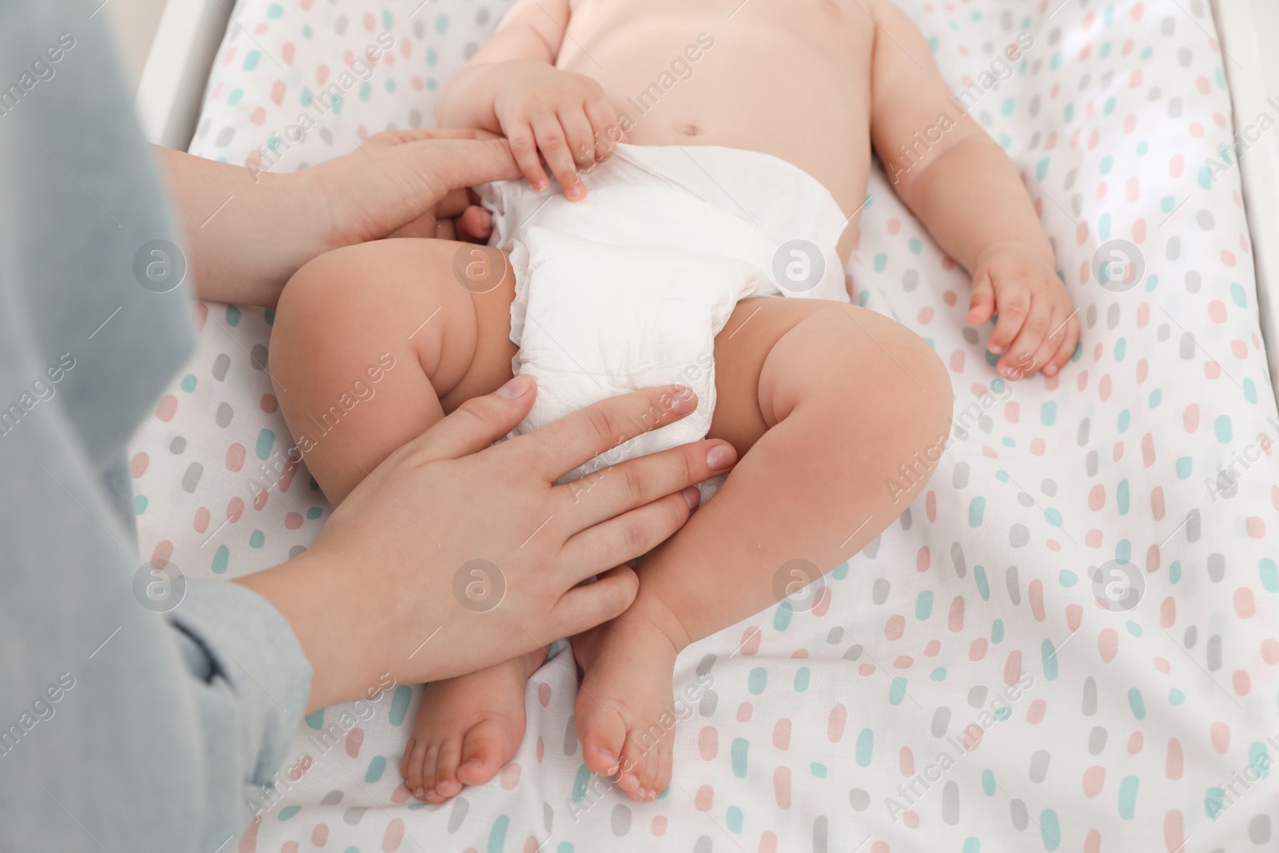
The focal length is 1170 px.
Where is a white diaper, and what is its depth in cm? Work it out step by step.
Location: (655, 273)
Opposite edges: (515, 360), (822, 185)
Apparent size = √((822 − 515)² + (360 − 185)²) = 353 px
Actual size ≈ 14.0 cm
Distance = focal length × actual size ÷ apparent size = 1170 × 14.0 ÷ 353 = 46.4 cm
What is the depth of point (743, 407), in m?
0.452
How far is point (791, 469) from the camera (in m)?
0.410
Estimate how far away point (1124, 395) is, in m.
0.475
